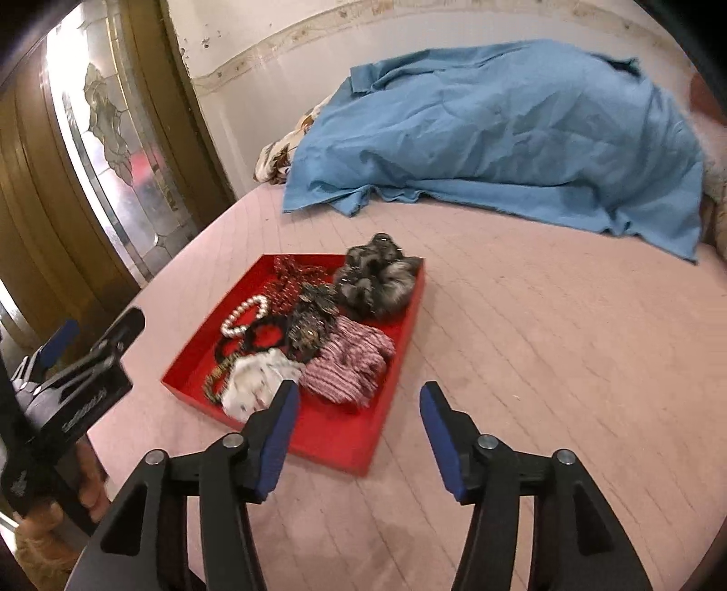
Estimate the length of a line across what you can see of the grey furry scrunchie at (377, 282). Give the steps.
Actual size ≈ 8.0 cm
Edge pixels: (344, 263), (410, 297)
Size in pixels = sqrt((410 - 344)^2 + (297 - 263)^2) = 74 px
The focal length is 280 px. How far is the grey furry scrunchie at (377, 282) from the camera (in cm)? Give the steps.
Distance = focal length * actual size / size in pixels = 280 * 8.0 / 74 = 30.3 cm
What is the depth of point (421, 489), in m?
0.17
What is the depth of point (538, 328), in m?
0.25
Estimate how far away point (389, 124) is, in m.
0.49
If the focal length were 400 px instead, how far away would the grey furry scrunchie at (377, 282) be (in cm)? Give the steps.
Distance = focal length * actual size / size in pixels = 400 * 8.0 / 74 = 43.2 cm
